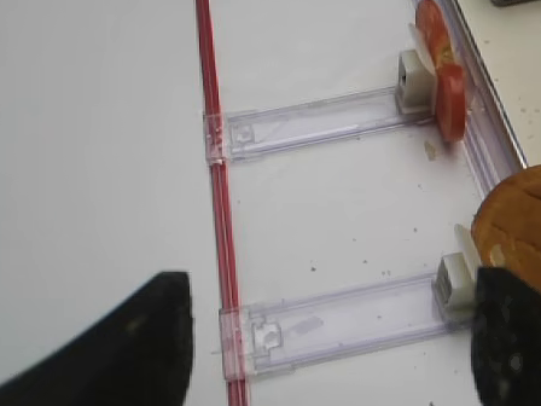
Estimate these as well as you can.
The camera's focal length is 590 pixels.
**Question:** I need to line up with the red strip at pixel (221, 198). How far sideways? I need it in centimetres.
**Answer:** Just about 6.6 centimetres to the left.

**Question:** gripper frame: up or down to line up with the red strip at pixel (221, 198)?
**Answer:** Move down.

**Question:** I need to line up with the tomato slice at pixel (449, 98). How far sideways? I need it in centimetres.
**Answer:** Just about 7.1 centimetres to the right.

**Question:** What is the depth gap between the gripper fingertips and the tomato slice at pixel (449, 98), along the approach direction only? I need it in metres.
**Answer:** I'd say 0.230 metres.

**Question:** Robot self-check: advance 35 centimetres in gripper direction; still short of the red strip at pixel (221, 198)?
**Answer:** no

